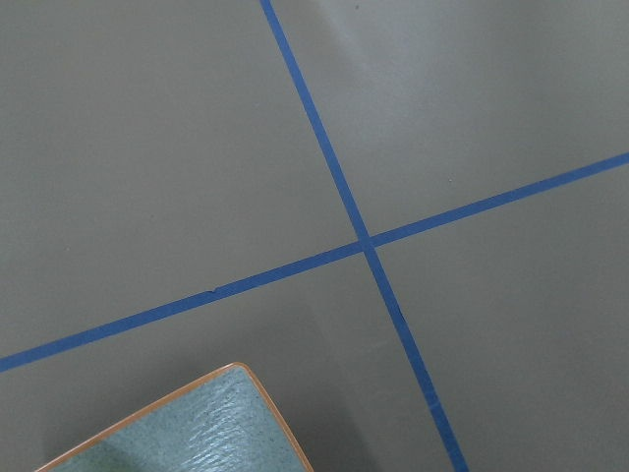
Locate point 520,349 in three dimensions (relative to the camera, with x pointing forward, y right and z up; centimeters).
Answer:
(36.8, 16.6, -9.0)

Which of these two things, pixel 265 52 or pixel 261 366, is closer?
pixel 261 366

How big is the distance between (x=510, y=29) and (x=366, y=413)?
0.413 meters

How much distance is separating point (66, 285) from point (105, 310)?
3.9 cm

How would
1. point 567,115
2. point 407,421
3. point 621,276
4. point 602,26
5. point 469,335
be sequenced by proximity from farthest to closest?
point 602,26 → point 567,115 → point 621,276 → point 469,335 → point 407,421

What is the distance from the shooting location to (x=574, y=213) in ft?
1.350

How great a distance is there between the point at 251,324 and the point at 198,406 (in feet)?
0.286

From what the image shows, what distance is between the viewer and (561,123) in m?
0.443

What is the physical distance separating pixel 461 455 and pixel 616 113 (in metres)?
0.362

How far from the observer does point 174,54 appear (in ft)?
1.457

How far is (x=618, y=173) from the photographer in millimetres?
428

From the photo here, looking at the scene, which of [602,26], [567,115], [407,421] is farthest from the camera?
[602,26]

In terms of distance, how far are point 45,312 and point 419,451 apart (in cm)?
30.5

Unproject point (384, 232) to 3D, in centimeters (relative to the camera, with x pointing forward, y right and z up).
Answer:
(39.5, 6.1, 0.5)

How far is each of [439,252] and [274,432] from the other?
0.203m

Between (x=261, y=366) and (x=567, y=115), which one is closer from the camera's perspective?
(x=261, y=366)

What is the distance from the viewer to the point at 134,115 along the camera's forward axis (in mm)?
418

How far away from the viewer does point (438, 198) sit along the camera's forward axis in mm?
409

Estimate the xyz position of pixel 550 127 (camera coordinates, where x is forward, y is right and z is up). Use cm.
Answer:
(44.1, 22.9, 10.7)

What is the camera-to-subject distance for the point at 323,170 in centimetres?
41.1

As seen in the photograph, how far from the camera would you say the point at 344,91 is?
0.441 m

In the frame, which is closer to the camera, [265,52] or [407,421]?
[407,421]

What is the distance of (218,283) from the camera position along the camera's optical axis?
37.1 centimetres
